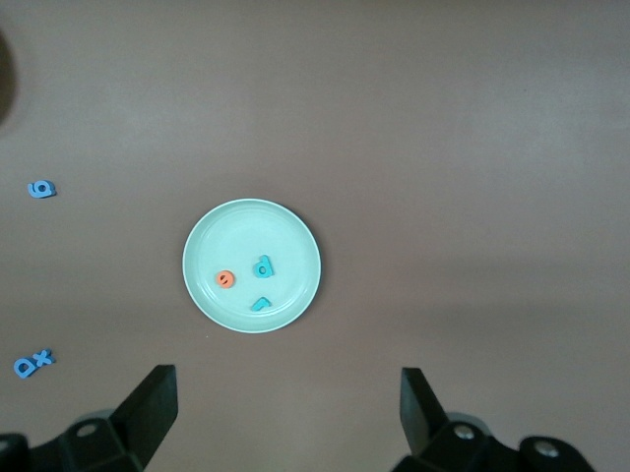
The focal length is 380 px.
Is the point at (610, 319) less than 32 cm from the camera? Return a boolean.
False
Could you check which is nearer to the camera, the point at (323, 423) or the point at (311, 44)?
The point at (311, 44)
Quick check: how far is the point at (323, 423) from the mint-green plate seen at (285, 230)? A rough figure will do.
32 cm
